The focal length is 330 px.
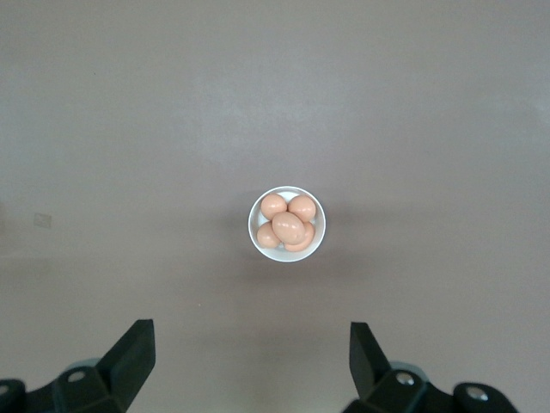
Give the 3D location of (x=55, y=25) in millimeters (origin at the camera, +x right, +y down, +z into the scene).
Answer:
(-345, -284, 513)

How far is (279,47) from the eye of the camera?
0.515 metres

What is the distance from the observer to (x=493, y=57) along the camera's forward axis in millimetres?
516

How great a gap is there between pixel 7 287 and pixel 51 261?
0.316ft

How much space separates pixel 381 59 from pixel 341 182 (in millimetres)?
201

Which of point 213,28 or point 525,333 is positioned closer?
point 213,28

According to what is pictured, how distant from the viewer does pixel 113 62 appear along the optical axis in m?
0.521

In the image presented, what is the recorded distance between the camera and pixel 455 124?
1.745ft

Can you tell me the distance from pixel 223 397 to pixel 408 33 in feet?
2.287

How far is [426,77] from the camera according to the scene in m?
0.521

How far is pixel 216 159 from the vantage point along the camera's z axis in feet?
1.783

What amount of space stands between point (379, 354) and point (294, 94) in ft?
1.541

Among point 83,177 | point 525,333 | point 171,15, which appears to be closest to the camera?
point 171,15

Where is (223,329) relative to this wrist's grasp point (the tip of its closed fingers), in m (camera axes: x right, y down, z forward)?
(-0.086, 0.157, 0.426)

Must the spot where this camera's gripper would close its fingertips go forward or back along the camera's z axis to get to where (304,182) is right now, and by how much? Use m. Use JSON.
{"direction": "forward", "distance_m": 0.384}

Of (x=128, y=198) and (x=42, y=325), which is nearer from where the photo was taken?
(x=128, y=198)

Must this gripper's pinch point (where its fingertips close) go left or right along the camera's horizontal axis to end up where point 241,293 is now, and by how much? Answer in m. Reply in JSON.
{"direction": "left", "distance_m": 0.051}

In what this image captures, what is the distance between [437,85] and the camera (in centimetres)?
52.3

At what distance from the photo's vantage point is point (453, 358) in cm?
59.6

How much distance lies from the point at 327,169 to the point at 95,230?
40.5 centimetres

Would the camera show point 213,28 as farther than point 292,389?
No

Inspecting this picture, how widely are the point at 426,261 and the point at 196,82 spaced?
1.585 ft

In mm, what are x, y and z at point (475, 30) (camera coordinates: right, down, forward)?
(307, -274, 510)

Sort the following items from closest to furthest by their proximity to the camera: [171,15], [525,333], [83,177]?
1. [171,15]
2. [83,177]
3. [525,333]

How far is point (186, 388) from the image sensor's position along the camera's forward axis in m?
0.608

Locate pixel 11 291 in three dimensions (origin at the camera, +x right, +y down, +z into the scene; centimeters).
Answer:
(-46.8, 14.7, 58.1)

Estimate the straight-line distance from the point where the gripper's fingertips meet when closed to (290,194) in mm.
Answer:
384
